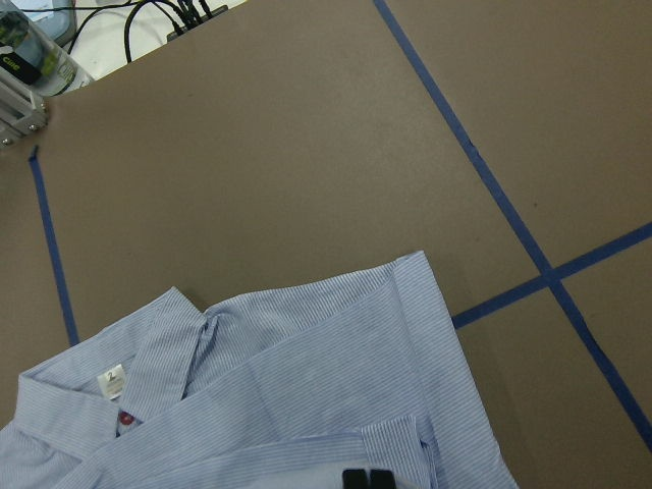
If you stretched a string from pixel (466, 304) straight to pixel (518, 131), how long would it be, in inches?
6.2 inches

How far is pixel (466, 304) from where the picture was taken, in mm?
369 millimetres

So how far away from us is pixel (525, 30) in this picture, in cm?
43.3 centimetres

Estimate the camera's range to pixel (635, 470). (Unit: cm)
31.5 centimetres

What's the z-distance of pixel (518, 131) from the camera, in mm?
405 millimetres

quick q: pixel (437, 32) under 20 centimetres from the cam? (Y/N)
N

